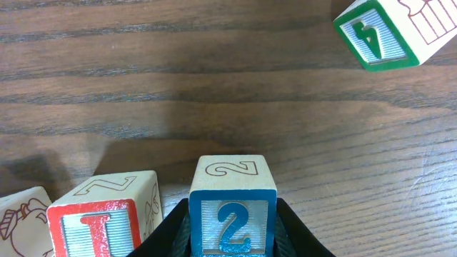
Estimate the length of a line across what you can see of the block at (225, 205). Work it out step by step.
True span ≈ 2.9 cm
Opposite edges: (189, 205), (275, 205)
Span in the image = 275 - 189 = 86 px
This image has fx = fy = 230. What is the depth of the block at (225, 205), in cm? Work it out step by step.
Depth = focal length * true span / span in the image = 230 * 2.9 / 86 = 7.8 cm
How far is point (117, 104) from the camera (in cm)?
10.3
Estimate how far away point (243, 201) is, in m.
0.078
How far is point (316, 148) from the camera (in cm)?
11.3
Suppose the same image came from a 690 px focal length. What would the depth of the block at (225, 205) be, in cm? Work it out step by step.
Depth = focal length * true span / span in the image = 690 * 2.9 / 86 = 23.3 cm
